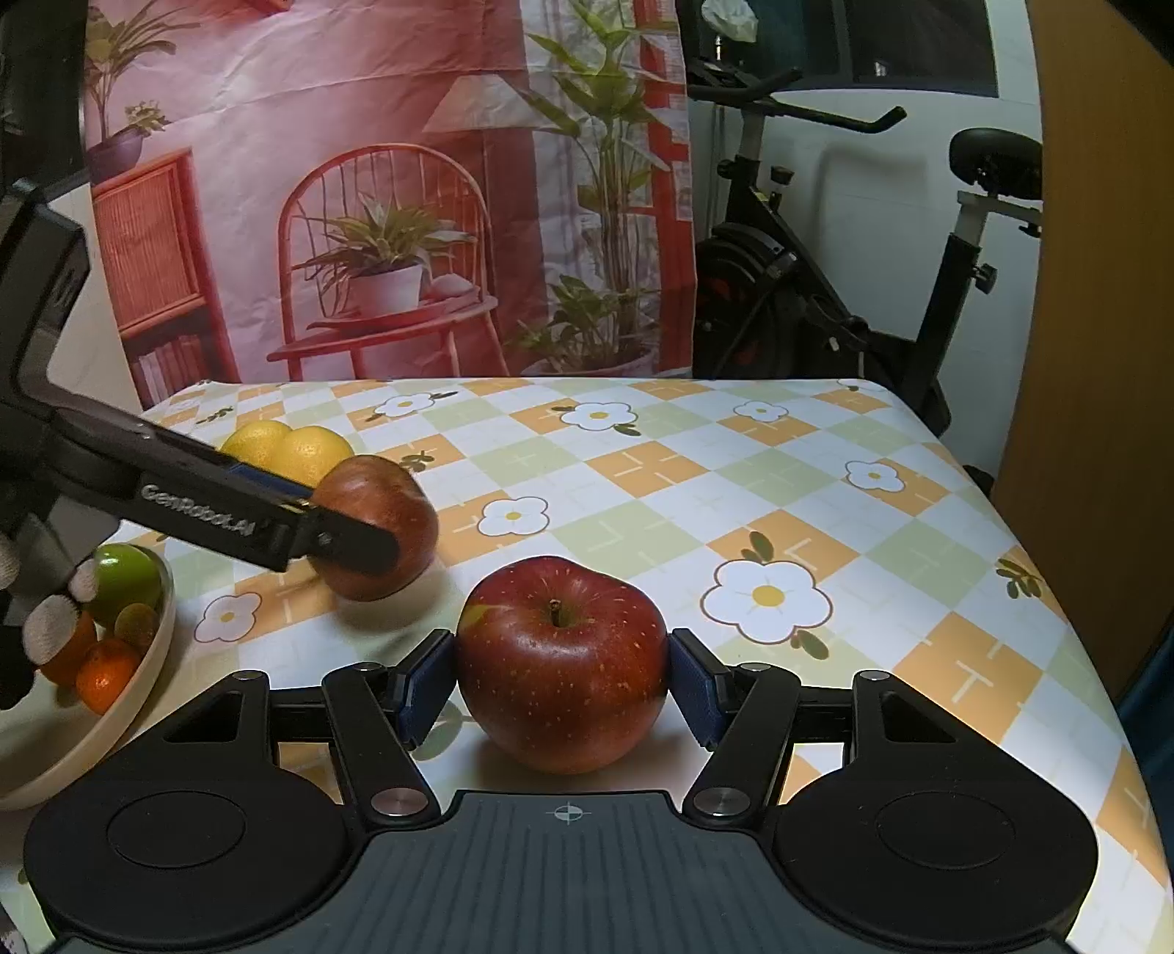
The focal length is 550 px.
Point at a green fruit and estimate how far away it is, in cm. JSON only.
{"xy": [128, 579], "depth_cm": 21.5}
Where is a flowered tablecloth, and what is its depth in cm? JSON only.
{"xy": [734, 470], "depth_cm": 32.2}
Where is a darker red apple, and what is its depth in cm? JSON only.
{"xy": [560, 660], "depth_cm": 11.8}
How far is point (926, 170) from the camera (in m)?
0.853
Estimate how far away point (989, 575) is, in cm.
21.2
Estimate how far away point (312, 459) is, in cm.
28.4
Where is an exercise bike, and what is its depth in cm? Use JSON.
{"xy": [805, 271], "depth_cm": 103.8}
